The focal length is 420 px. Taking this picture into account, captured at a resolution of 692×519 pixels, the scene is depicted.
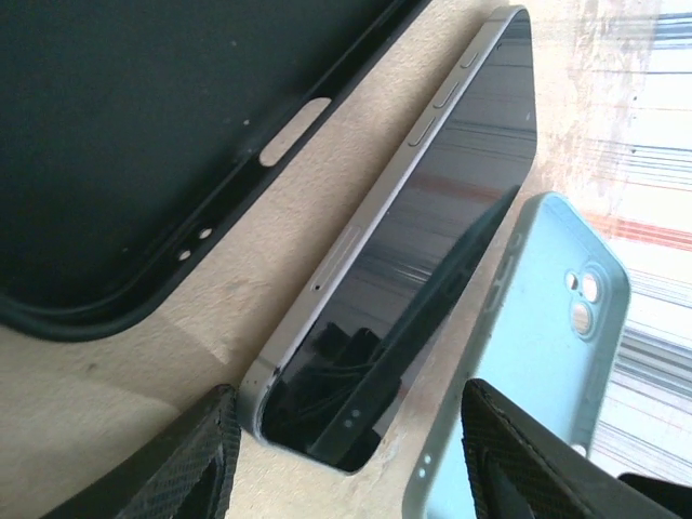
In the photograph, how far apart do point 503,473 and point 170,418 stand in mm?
65

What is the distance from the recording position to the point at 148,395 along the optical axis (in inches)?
3.13

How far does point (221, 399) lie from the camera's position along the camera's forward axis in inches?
3.37

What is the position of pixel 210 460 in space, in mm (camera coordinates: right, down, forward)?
(-25, 39, 80)

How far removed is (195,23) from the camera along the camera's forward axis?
62mm

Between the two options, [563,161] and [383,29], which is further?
[563,161]

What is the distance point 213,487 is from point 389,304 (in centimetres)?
6.6

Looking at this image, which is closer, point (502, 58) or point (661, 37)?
point (502, 58)

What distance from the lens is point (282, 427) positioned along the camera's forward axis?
3.94 inches

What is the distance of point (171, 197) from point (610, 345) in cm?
21.0

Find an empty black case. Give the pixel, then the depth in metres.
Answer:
(131, 142), 0.061 metres

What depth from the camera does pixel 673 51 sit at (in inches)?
14.11

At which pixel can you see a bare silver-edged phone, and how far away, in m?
[427, 227], 0.129 m

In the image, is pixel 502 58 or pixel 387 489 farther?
pixel 387 489

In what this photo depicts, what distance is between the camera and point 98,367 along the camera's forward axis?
0.071m

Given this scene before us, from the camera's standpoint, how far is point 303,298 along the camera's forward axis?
0.323ft

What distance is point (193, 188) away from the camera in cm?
7.2

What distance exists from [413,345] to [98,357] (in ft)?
0.330

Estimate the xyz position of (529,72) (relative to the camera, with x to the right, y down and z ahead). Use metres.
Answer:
(0.068, -0.067, 0.152)
